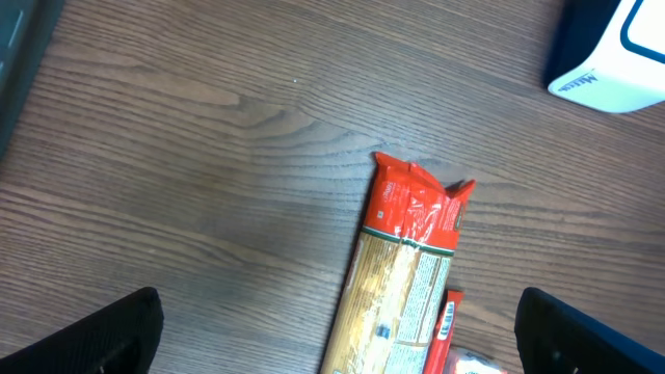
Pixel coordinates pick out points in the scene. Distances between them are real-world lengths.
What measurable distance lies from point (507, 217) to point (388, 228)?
0.432 feet

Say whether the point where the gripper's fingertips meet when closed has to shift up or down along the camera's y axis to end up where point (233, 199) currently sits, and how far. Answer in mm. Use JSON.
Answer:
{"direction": "up", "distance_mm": 23}

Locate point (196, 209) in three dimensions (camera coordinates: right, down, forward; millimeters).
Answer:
(-116, 19, 284)

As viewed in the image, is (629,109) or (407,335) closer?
(407,335)

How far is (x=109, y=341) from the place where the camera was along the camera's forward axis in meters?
0.074

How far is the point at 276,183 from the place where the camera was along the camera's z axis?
292 millimetres

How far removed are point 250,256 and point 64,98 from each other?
0.646 ft

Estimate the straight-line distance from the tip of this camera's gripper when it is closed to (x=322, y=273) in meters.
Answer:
0.209

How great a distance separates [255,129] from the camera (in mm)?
289

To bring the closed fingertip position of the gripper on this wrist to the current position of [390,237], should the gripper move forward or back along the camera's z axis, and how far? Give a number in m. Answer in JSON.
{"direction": "forward", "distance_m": 0.176}

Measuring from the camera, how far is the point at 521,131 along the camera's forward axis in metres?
0.321

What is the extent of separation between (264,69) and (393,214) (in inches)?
6.47

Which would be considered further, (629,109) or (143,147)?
(629,109)

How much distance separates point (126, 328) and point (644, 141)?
1.487 ft

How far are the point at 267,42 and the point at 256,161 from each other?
0.103 metres

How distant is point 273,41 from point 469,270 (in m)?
0.273

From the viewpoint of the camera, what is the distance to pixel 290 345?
297mm

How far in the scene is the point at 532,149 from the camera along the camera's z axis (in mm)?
323

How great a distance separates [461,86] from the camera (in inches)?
12.28

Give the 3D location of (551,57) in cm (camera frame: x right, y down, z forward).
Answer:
(20.9, -12.5, 32.3)

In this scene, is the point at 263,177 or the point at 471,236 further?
the point at 471,236

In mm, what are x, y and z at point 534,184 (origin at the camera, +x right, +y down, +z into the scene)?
(193, -3, 324)

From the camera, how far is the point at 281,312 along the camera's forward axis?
0.296 m

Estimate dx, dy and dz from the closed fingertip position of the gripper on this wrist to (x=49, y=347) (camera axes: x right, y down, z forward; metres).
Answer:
(-0.052, -0.004, -0.033)

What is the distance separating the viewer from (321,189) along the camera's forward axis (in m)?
0.298
